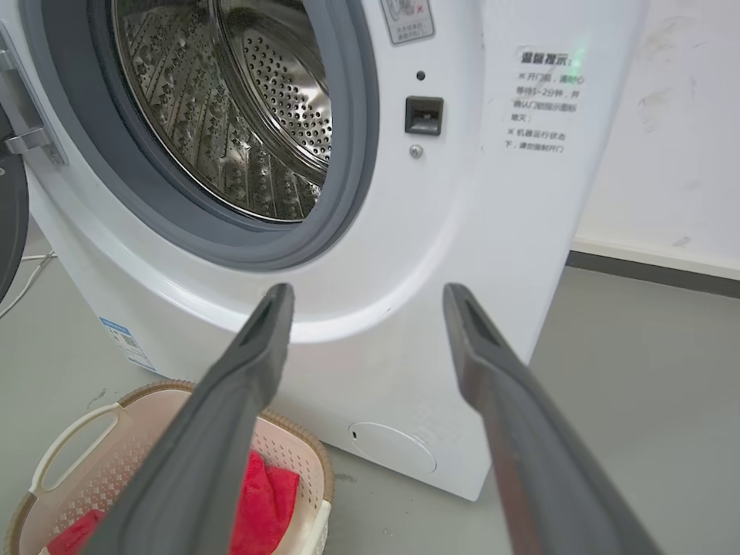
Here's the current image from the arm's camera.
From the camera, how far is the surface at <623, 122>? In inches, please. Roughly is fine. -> Looks like 26 inches.
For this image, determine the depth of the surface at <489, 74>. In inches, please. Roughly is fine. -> About 7 inches.
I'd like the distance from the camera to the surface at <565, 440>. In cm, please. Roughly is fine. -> It's roughly 6 centimetres from the lens.
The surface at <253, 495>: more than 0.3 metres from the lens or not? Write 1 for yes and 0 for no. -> 1
